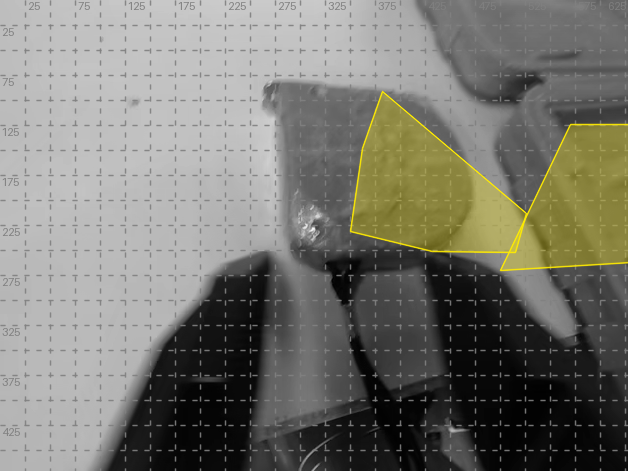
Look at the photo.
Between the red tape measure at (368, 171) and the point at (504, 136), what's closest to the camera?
red tape measure at (368, 171)
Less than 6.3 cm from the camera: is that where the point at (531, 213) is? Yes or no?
No.
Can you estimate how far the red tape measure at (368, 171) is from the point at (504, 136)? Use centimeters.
6.0
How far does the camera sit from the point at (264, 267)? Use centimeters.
10.1
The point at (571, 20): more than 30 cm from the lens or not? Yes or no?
No.
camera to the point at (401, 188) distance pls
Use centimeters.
11.0
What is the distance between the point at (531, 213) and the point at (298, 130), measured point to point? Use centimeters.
8.2
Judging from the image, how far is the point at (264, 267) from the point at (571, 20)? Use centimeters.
19.0
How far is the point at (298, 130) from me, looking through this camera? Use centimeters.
11.2
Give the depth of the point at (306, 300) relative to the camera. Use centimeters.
10.7
